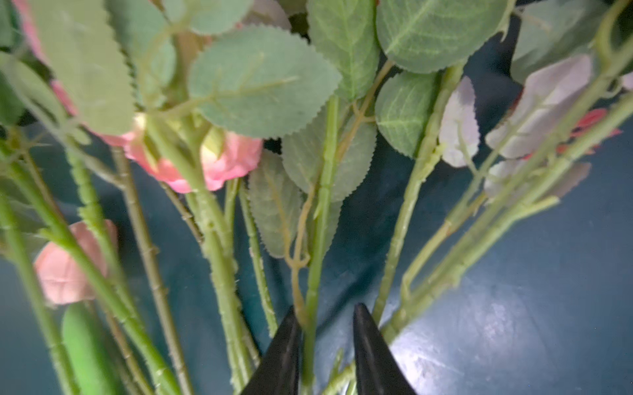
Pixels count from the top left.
(1) Estimate the distance between the camera and pixel x=237, y=158. In metres, please.
Solution: 0.082 meters
(2) Estimate the distance between the camera and pixel x=581, y=282. In metres, please.
Solution: 0.096 meters
(3) Estimate the distance between the camera and pixel x=169, y=350. In metres, please.
Solution: 0.142 meters
(4) Estimate the distance between the camera and pixel x=451, y=24. In metres, please.
Solution: 0.075 meters
(5) Estimate the distance between the camera and pixel x=251, y=327. In metres, please.
Solution: 0.131 meters
